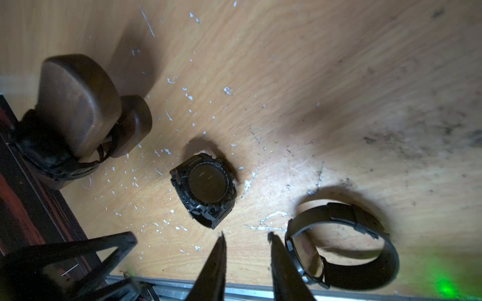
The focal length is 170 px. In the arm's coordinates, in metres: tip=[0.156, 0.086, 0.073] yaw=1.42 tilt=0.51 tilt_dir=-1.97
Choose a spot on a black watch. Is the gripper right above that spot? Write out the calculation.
Black watch: at (297, 240)
Going straight down, the gripper lands at: (281, 185)
Gap right in the image ~ 0.022 m
Gap up in the image ~ -0.029 m
Image right, in the arm's axes = (cos(yaw), sin(yaw)) = (cos(1.42), sin(1.42)) = (0.150, 0.989)
Image up, in the arm's axes = (-sin(yaw), cos(yaw)) = (-0.989, 0.150)
Move = gap right * image right + gap up * image up = 0.022 * (0.150, 0.989) + (-0.029) * (-0.989, 0.150) = (0.032, 0.017) m
Target = tip + move = (0.156, 0.086) + (0.032, 0.017) = (0.188, 0.103) m
Distance to move = sqrt(0.032**2 + 0.017**2) = 0.036 m
Lined up (within 0.02 m)? 0.036 >= 0.02, so no
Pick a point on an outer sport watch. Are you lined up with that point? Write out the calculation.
Outer sport watch: at (201, 180)
Going straight down, the gripper lands at: (281, 185)
Gap right in the image ~ -0.064 m
Gap up in the image ~ 0.003 m
Image right, in the arm's axes = (cos(yaw), sin(yaw)) = (cos(1.42), sin(1.42)) = (0.150, 0.989)
Image up, in the arm's axes = (-sin(yaw), cos(yaw)) = (-0.989, 0.150)
Move = gap right * image right + gap up * image up = -0.064 * (0.150, 0.989) + 0.003 * (-0.989, 0.150) = (-0.013, -0.063) m
Target = tip + move = (0.156, 0.086) + (-0.013, -0.063) = (0.143, 0.023) m
Distance to move = sqrt((-0.013)**2 + (-0.063)**2) = 0.064 m
Lined up (within 0.02 m)? 0.064 >= 0.02, so no
